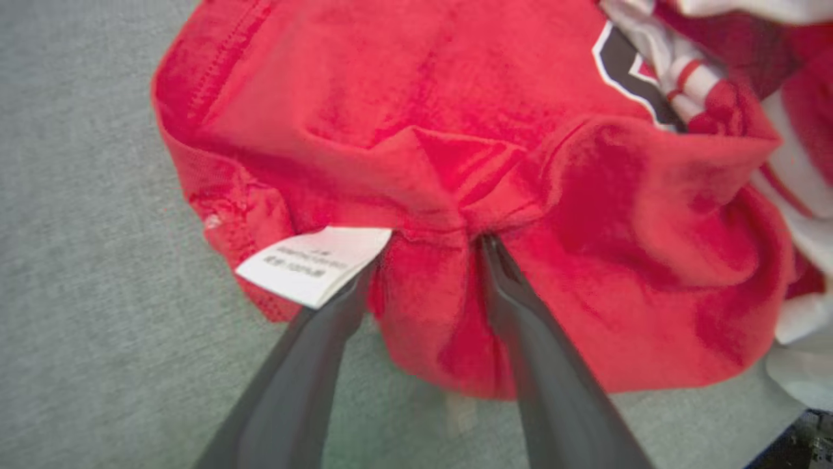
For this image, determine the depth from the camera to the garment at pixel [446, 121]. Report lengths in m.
0.104 m
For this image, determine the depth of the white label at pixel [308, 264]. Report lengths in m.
0.081 m
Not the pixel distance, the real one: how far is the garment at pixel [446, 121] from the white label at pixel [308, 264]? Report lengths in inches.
2.5 in
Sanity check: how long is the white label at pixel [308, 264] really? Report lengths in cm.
3.7 cm
